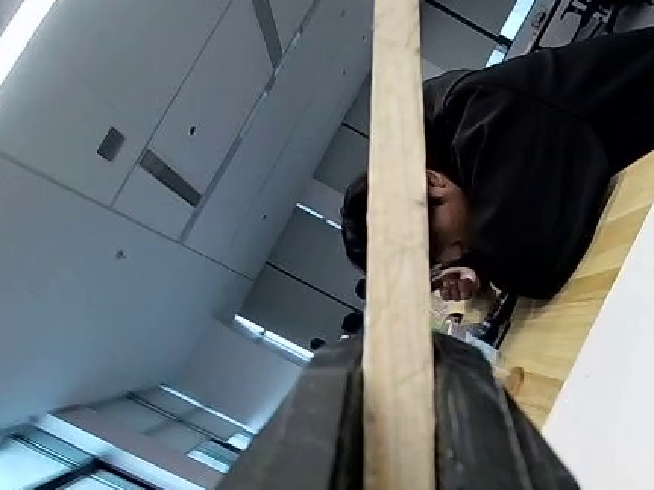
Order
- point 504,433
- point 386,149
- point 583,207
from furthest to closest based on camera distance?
1. point 583,207
2. point 386,149
3. point 504,433

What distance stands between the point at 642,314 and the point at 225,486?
40.0cm

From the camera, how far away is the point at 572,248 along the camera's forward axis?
607mm

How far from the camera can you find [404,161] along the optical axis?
9.6 centimetres

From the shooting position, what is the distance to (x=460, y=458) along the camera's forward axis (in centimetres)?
5.7

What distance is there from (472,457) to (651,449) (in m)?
0.296

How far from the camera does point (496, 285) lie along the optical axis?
727 millimetres

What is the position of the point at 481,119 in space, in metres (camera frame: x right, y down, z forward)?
(0.238, -0.192, 0.708)

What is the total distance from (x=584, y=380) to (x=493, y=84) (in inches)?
19.87

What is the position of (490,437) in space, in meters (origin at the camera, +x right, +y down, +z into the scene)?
(0.023, 0.027, 0.059)

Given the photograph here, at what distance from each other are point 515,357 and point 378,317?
2.054 ft

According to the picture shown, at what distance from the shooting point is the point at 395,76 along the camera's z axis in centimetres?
10.5

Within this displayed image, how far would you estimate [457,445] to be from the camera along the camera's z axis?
0.196 feet

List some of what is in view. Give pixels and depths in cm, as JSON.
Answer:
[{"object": "crossbar", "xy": [398, 208], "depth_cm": 9.1}]

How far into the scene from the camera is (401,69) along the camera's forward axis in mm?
107

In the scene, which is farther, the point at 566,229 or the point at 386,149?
the point at 566,229

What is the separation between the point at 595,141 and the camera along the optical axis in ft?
2.089

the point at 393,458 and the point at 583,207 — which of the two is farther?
the point at 583,207
